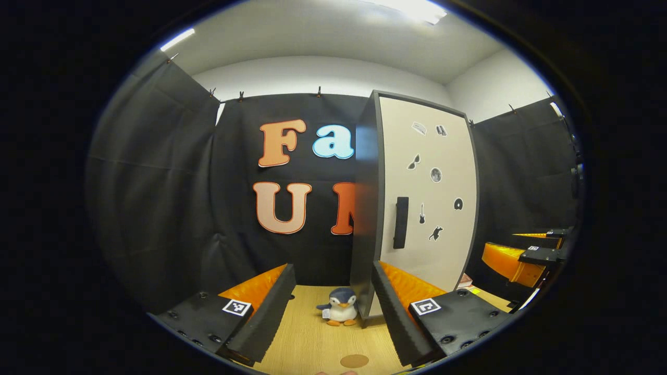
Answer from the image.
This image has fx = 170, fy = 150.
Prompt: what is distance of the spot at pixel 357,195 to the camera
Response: About 71 centimeters.

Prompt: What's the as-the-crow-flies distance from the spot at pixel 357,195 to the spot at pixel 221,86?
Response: About 154 centimeters.

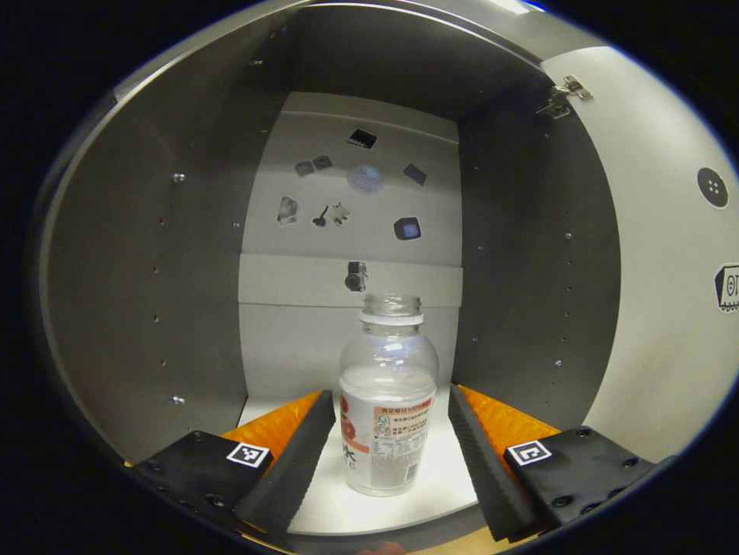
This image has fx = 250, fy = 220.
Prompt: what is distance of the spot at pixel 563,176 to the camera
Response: About 20 centimeters.

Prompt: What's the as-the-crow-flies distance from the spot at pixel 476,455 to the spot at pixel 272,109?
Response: About 50 centimeters.

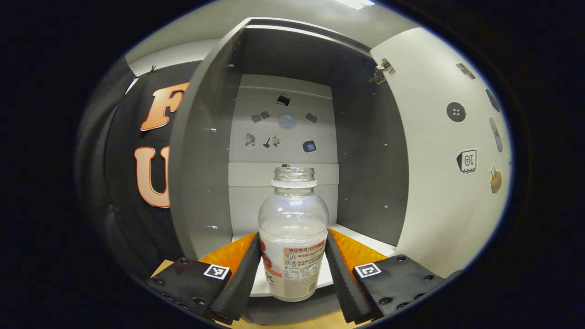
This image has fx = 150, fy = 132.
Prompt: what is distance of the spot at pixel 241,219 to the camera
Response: About 39 centimeters.

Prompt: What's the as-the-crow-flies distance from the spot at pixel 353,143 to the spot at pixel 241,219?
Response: About 42 centimeters.

